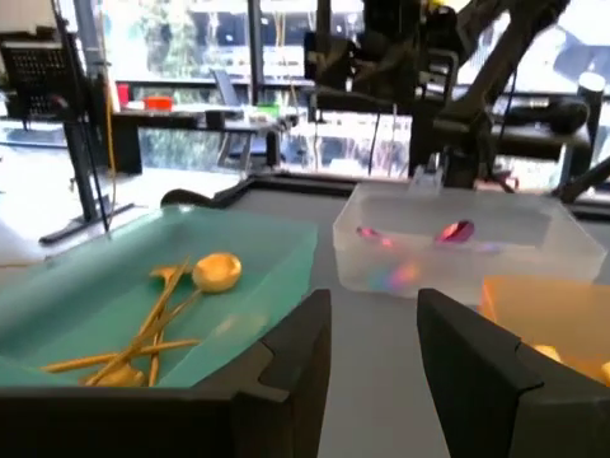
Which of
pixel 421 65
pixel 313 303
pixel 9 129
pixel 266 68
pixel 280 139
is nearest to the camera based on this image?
pixel 313 303

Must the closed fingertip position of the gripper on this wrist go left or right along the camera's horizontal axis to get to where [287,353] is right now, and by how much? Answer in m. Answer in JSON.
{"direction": "left", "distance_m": 0.021}

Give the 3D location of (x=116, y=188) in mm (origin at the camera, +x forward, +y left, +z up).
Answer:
(3496, 1543, 328)

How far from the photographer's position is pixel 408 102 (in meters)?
0.434

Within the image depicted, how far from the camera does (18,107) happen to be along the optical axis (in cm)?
226.7

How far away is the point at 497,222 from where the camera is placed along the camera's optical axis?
52.2 centimetres

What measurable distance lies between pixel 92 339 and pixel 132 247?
0.100 meters

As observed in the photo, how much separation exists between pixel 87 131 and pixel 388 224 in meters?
2.334

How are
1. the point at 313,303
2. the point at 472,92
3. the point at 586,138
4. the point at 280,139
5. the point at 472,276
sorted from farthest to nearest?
the point at 280,139
the point at 586,138
the point at 472,92
the point at 472,276
the point at 313,303

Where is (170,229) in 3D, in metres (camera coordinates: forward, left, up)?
(0.459, 0.145, -0.001)

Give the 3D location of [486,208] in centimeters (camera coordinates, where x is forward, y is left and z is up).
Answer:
(52.3, -23.8, 2.8)

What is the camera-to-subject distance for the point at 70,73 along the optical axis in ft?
6.879

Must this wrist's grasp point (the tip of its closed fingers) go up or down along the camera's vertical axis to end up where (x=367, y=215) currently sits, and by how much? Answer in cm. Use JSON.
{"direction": "up", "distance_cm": 3.8}

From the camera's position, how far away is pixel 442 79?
424 millimetres

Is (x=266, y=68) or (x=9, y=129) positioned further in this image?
(x=9, y=129)

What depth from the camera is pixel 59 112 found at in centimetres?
218.6

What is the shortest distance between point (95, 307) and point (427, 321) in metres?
0.379

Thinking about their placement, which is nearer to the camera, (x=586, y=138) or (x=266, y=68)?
(x=586, y=138)

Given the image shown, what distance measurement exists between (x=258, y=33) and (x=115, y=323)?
3.431m

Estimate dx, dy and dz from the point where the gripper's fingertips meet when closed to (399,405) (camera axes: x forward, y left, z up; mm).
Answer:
(180, -50, -106)

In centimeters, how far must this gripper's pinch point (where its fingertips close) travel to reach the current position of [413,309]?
30.8

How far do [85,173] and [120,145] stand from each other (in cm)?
113.5

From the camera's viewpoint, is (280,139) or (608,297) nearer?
(608,297)

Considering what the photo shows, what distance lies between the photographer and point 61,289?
0.362 metres

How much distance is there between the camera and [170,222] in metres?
0.459

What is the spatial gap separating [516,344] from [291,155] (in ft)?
9.686

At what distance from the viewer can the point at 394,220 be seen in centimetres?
55.7
